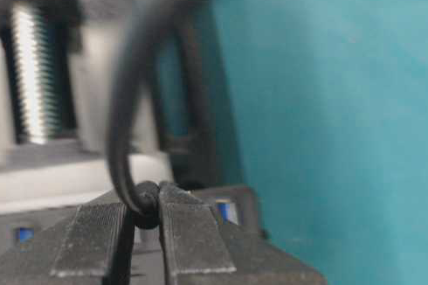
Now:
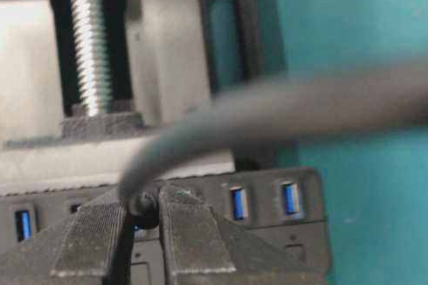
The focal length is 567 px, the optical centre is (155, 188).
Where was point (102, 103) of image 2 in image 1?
[49, 132]
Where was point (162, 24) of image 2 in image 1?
[104, 57]
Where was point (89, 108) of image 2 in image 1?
[36, 137]
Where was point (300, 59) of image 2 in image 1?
[242, 87]
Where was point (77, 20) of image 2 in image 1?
[21, 55]
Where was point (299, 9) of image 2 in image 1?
[239, 41]
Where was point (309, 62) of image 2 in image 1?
[252, 90]
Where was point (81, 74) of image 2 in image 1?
[27, 105]
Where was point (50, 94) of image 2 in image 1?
out of view
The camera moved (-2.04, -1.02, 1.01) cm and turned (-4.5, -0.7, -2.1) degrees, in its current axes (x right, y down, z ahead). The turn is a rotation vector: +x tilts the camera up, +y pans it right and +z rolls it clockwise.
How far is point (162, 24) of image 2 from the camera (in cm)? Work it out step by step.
In image 1: (104, 57)
Lens distortion: small
With the camera's turn undone = (104, 57) rotated by (4.5, 0.7, 2.1) degrees = (116, 8)
Disparity in x = 116 - 162 = -46 px
Pixels from centre = 116 - 155 = -39 px
Depth = (focal length * move right - pixels from centre * move ahead) / disparity = (567 * (-2.04) - (-39) * 1.01) / (-46) = (-1156.68 - (-39.39)) / (-46) = -1117.29 / (-46) = 24.3 cm
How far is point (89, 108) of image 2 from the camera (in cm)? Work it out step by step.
In image 1: (36, 137)
Lens distortion: small
With the camera's turn undone = (36, 137) rotated by (4.5, 0.7, 2.1) degrees = (45, 88)
Disparity in x = 45 - 89 = -44 px
Pixels from centre = 45 - 155 = -110 px
Depth = (focal length * move right - pixels from centre * move ahead) / disparity = (567 * (-2.04) - (-110) * 1.01) / (-44) = (-1156.68 - (-111.1)) / (-44) = -1045.58 / (-44) = 23.8 cm
